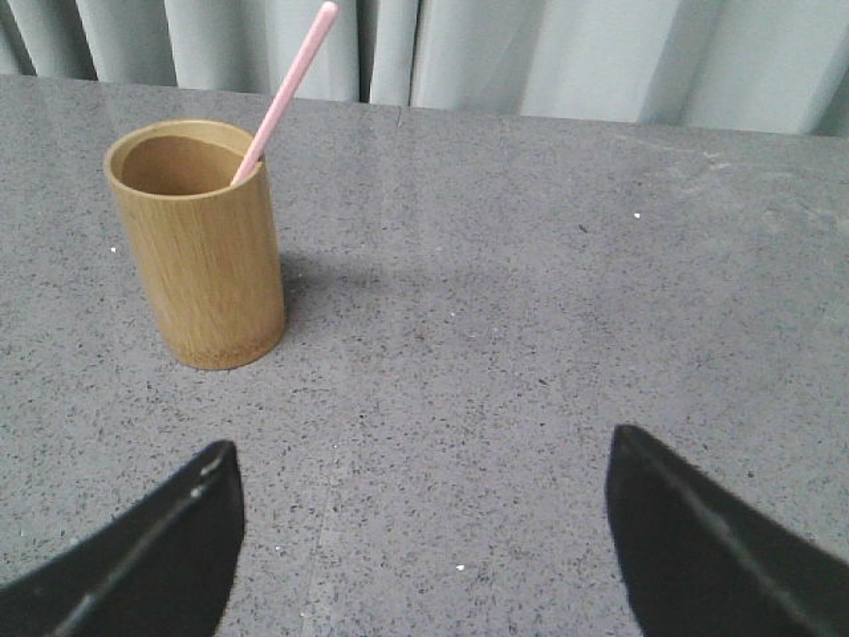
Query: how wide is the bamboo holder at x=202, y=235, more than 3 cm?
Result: yes
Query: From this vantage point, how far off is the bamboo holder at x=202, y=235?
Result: 33.2 cm
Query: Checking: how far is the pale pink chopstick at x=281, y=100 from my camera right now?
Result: 32.3 cm
